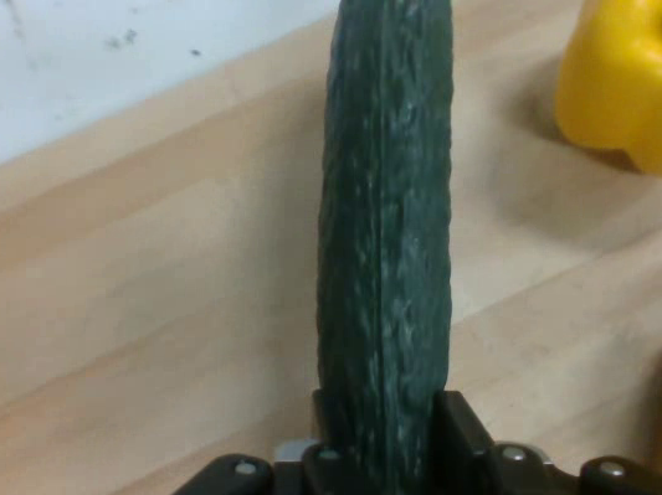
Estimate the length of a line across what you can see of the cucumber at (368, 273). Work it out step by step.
Physical size ≈ 3.1 cm
Edge pixels: (318, 273), (450, 274)
Size in pixels = √((450 − 318)² + (274 − 273)²) = 132 px
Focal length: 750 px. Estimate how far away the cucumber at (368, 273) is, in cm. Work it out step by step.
Distance = focal length × physical size ÷ size in pixels = 750 × 3.1 ÷ 132 = 17.6 cm
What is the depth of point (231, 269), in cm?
28.4
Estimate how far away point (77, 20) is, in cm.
31.8
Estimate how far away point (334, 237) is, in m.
0.18
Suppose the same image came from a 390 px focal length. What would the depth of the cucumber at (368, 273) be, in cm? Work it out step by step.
Distance = focal length × physical size ÷ size in pixels = 390 × 3.1 ÷ 132 = 9.2 cm
